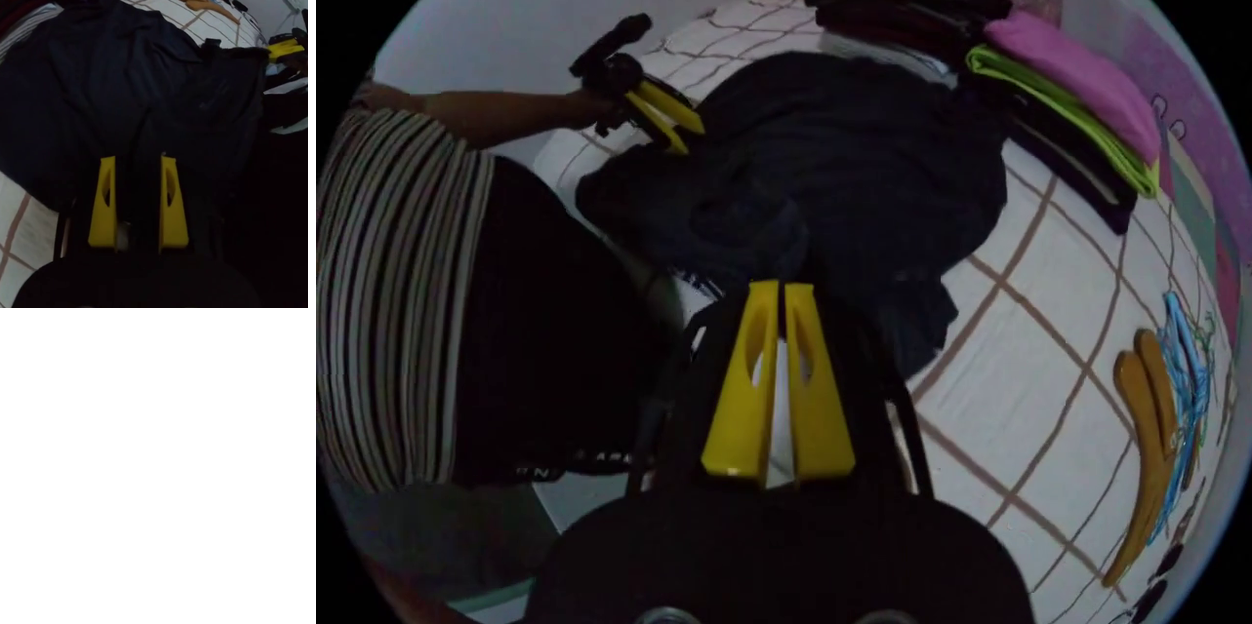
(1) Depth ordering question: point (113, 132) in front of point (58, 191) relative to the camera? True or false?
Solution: false
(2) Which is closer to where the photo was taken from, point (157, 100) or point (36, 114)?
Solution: point (36, 114)
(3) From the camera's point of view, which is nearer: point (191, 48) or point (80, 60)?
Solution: point (80, 60)
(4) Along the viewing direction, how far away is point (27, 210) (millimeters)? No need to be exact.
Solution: 164
